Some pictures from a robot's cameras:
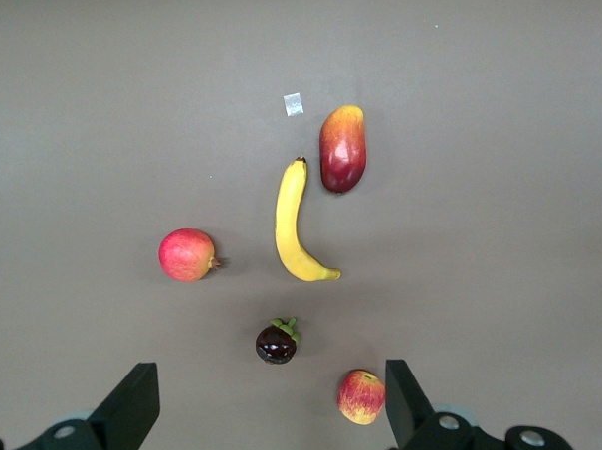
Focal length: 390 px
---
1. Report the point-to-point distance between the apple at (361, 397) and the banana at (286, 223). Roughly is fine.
278 mm
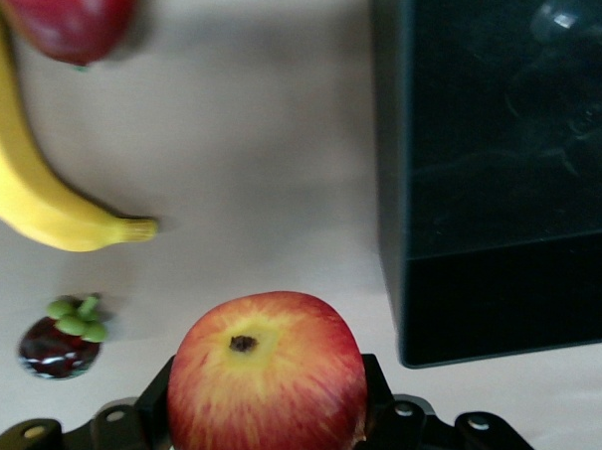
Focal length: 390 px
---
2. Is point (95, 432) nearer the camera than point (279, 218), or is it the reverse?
point (95, 432)
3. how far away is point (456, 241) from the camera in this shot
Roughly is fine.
328 mm
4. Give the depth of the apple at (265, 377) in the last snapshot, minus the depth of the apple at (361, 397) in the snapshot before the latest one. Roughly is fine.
-461 mm
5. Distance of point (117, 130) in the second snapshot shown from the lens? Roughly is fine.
257 mm
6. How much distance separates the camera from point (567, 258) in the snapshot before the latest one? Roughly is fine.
587 mm
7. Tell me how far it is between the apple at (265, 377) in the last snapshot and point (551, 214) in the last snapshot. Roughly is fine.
308 mm
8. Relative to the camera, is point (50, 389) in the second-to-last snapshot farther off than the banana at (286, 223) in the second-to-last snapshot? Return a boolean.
true
